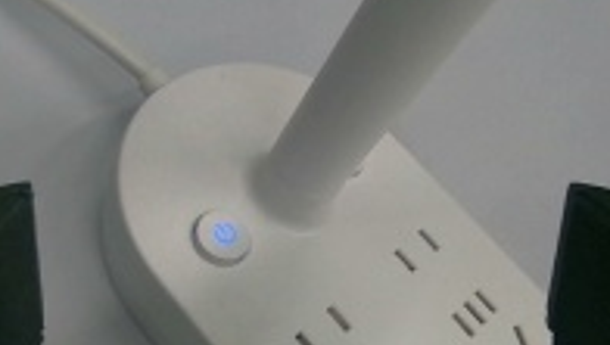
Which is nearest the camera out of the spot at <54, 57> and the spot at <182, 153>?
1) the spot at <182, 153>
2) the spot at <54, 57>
1
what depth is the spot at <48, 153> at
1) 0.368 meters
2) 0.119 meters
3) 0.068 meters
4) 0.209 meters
4
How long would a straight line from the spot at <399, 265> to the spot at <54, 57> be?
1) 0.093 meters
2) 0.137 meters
2
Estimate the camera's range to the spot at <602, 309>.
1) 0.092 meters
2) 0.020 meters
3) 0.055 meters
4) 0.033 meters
1
